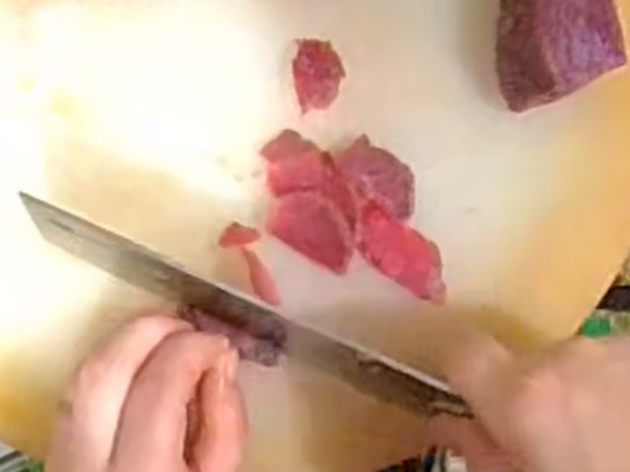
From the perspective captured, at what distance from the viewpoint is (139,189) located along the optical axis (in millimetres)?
402

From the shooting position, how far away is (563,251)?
1.337ft

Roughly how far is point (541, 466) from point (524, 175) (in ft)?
0.455

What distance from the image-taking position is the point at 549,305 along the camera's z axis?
0.406 m

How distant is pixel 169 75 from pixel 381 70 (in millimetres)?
85

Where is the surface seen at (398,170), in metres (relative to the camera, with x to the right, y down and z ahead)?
(0.032, -0.026, 0.400)

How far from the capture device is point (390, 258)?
399 millimetres

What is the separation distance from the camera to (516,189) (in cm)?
40.9

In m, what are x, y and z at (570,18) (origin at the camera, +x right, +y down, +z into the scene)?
(0.093, -0.079, 0.378)

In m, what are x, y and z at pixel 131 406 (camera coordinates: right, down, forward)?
(-0.064, 0.060, 0.344)

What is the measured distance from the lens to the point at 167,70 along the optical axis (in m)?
0.405

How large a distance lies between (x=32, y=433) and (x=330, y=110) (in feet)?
0.579

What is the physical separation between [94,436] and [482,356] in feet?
0.445

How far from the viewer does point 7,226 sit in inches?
15.71

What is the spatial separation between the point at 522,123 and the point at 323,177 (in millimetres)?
82

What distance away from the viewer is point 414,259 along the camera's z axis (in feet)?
1.311

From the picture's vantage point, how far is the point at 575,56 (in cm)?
38.0
